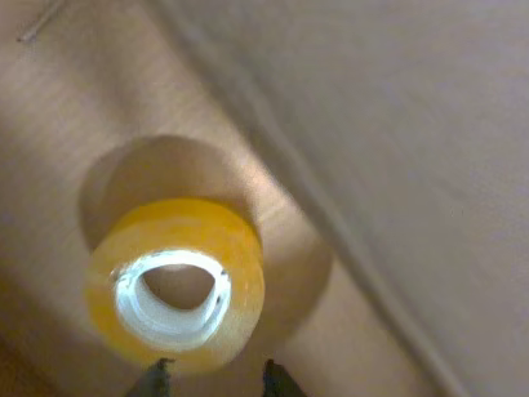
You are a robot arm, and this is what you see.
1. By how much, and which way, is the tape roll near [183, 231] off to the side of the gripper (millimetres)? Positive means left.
+10
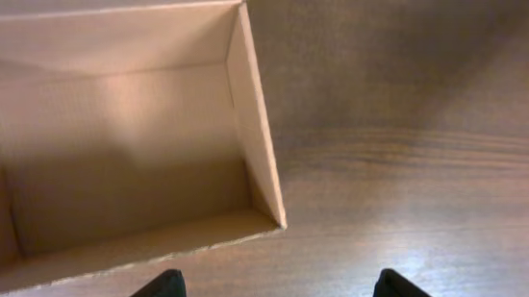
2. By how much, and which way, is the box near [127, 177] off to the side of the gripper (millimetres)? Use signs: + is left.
+129
